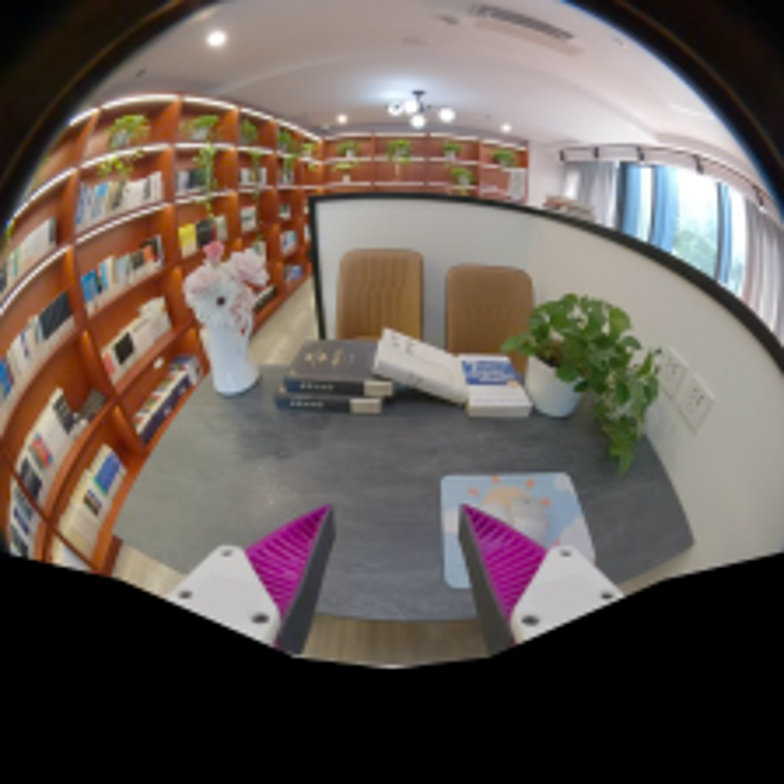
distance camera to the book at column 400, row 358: 25.2 inches
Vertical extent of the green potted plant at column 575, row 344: 10.9 inches
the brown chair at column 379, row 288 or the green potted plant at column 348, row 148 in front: The brown chair
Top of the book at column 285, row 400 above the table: 1.3 inches
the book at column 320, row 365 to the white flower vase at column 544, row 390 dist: 19.5 inches
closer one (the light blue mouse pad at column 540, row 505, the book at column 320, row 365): The light blue mouse pad
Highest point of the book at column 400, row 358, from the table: 4.3 inches
